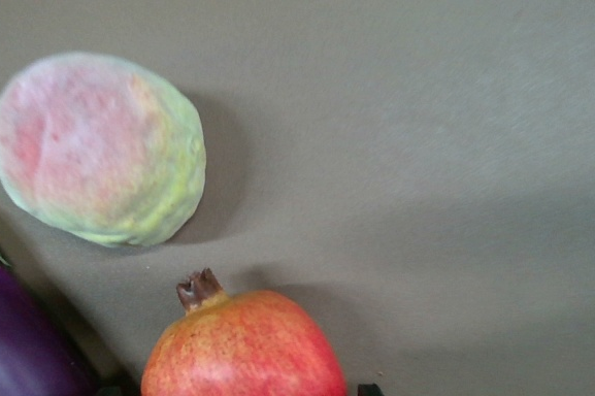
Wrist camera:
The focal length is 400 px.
1. Would you agree or disagree that, from the camera's view, the purple eggplant @ <6, 341> is not on the gripper's left?
a: agree
b: disagree
b
2. Which edge should a side-to-side scan start from, right or left, if the purple eggplant @ <6, 341> is meant to come after the red-orange pomegranate @ <244, 381>?
a: left
b: right
b
3. Which way, right or left, should the view swing so the shot moves off the fuzzy peach @ <99, 149> and onto the red-orange pomegranate @ <244, 381>?
a: right
b: left
a
4. Turning the photo 90 degrees so its right edge becomes the bottom, would the fuzzy peach @ <99, 149> be above or below the gripper?
a: above
b: below
a
5. A graduated filter darkens the photo progressively toward its bottom edge. Which of the purple eggplant @ <6, 341> or the fuzzy peach @ <99, 149> gets darkened more?
a: the fuzzy peach
b: the purple eggplant
b
6. If you pan a magnifier upward starting at the photo's bottom edge, which of the purple eggplant @ <6, 341> or the fuzzy peach @ <99, 149> does it pass over first?
a: the fuzzy peach
b: the purple eggplant
b
